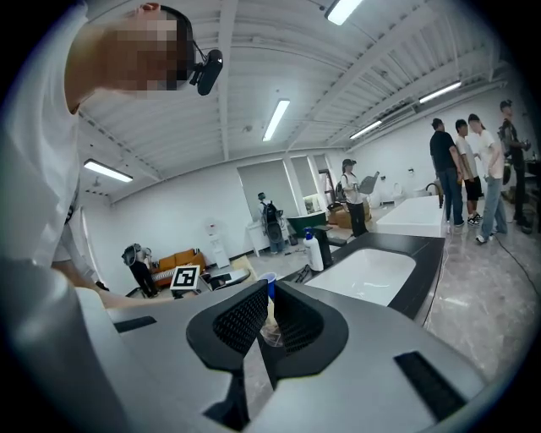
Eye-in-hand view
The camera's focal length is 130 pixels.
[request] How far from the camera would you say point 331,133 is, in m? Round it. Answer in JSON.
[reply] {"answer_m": 3.51}
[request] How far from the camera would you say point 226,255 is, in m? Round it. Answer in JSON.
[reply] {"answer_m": 3.35}
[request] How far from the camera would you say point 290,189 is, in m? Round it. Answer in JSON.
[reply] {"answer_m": 4.04}
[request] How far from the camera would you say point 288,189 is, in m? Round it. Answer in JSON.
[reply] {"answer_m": 4.03}
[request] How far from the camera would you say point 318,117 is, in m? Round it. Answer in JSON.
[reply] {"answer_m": 2.27}
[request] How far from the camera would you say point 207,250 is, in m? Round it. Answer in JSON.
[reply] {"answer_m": 3.20}
